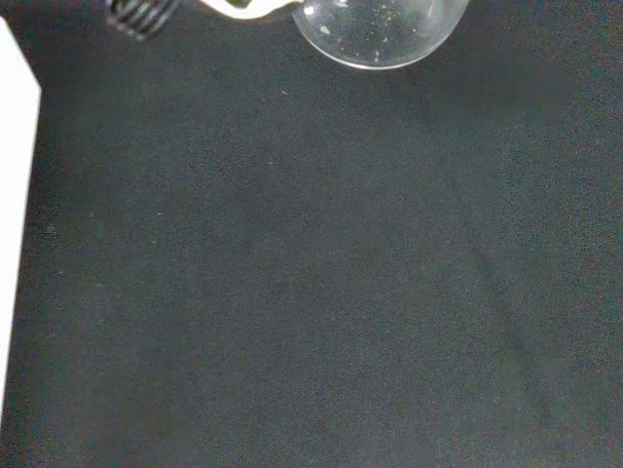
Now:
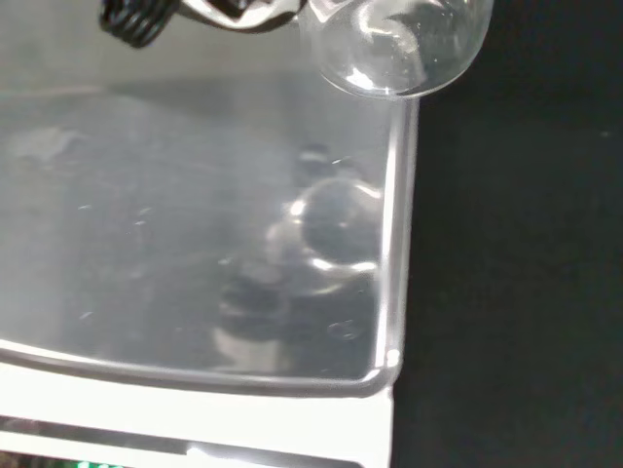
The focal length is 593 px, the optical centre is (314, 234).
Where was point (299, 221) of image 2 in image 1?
out of view
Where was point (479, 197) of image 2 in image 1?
[146, 177]
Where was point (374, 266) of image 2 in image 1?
out of view
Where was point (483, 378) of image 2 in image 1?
[147, 368]
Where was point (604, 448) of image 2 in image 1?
[279, 418]
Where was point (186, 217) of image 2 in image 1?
out of view
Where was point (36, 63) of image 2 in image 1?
out of view
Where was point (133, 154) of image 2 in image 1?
out of view
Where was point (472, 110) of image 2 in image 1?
[139, 86]
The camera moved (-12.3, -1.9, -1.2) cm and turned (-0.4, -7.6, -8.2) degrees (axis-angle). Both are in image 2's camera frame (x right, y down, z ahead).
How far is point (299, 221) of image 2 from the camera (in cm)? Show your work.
Same point in image 1: out of view, so can't triangulate
Depth: about 22.1 cm
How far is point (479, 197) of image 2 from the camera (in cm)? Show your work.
Same point in image 1: (146, 177)
Lens distortion: small
Corrected for the turn = (146, 177) rotated by (0.4, 7.6, 8.2) degrees = (238, 157)
Disparity in x = 238 - 479 = -241 px
Pixels from centre = 238 - 314 = -76 px
Depth = (focal length * move right - pixels from centre * move ahead) / disparity = (593 * (-12.3) - (-76) * (-1.2)) / (-241) = (-7293.9 - 91.2) / (-241) = -7385.1 / (-241) = 30.6 cm
